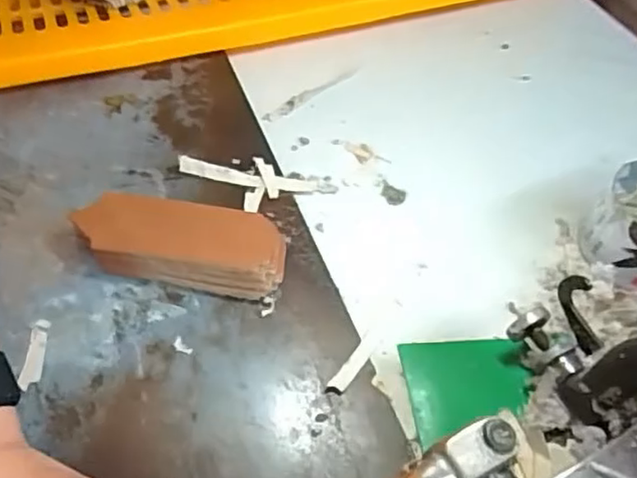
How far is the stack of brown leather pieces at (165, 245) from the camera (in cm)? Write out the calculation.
Opposite edges: (70, 219), (286, 258)
Physical size ≈ 12.7 cm
Size in pixels = √((286 - 70)² + (258 - 219)²) = 219 px
Focal length ≈ 620 px
Distance = focal length · physical size / size in pixels = 620 · 12.7 / 219 = 36.0 cm
